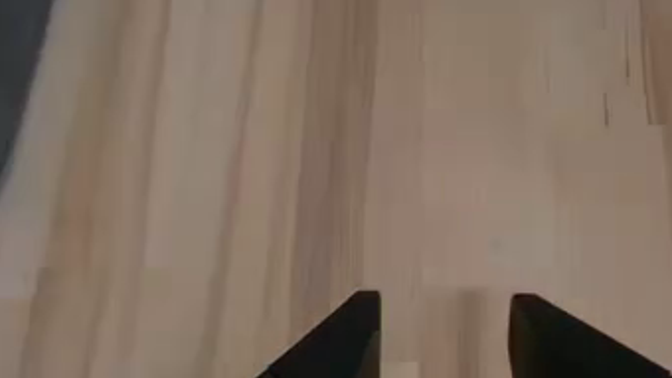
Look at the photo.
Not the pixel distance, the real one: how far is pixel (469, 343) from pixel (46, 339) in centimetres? 14.7 centimeters.
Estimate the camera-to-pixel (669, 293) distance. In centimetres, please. 21.5 centimeters.
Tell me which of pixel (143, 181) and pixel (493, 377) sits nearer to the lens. Pixel (493, 377).
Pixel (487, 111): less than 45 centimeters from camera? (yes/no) Yes.
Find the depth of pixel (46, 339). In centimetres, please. 23.0 centimeters.
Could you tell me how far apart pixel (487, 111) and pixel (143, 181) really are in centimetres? 13.4 centimeters.
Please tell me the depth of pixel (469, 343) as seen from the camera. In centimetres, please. 21.6 centimeters.
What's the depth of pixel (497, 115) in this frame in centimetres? 24.7 centimeters.
